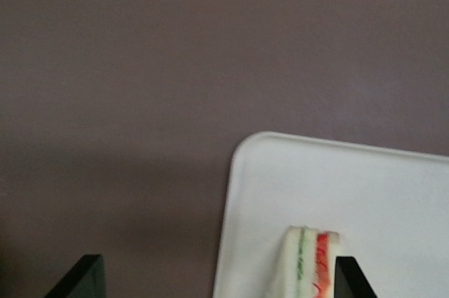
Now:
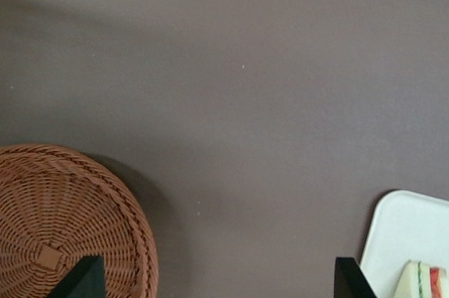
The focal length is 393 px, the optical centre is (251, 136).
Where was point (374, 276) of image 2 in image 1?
[247, 251]
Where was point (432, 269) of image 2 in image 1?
[320, 235]
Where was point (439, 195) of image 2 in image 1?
[320, 135]
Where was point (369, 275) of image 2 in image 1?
[240, 251]
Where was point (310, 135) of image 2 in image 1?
[140, 72]
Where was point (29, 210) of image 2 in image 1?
out of view
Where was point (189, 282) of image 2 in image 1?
[0, 286]
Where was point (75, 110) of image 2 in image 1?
out of view
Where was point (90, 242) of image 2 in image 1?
out of view
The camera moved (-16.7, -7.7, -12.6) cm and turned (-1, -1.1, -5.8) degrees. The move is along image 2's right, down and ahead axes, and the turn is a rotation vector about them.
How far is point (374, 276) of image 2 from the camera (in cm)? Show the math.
Match in image 1: (247, 251)
Lens distortion: small
Without the rotation = (247, 251) rotated by (1, 1.1, 5.8) degrees = (243, 243)
Parallax in x = 243 - 374 = -131 px
Pixels from centre = 243 - 251 = -8 px
Depth = (focal length * move right - pixels from centre * move ahead) / parallax = (393 * (-16.7) - (-8) * (-12.6)) / (-131) = (-6563.1 - 100.8) / (-131) = -6663.9 / (-131) = 50.9 cm
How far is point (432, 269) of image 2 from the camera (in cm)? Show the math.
Match in image 1: (320, 235)
Lens distortion: small
Without the rotation = (320, 235) rotated by (1, 1.1, 5.8) degrees = (317, 235)
Parallax in x = 317 - 432 = -115 px
Pixels from centre = 317 - 251 = 66 px
Depth = (focal length * move right - pixels from centre * move ahead) / parallax = (393 * (-16.7) - 66 * (-12.6)) / (-115) = (-6563.1 - (-831.6)) / (-115) = -5731.5 / (-115) = 49.8 cm
